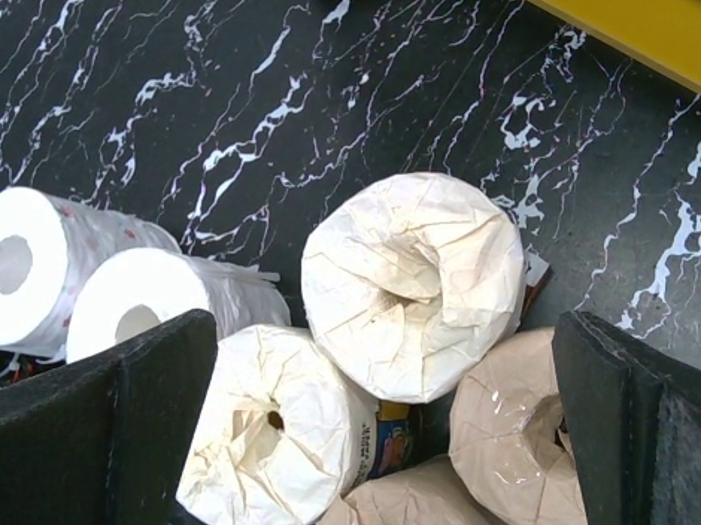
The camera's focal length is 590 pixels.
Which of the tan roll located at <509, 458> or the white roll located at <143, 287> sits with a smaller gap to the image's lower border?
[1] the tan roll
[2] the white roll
[1] the tan roll

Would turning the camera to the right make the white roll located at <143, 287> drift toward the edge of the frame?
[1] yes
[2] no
[1] yes

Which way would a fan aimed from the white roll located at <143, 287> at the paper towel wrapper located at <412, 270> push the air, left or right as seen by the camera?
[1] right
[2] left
[1] right

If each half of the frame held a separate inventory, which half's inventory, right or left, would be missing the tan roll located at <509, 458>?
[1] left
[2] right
[1] left

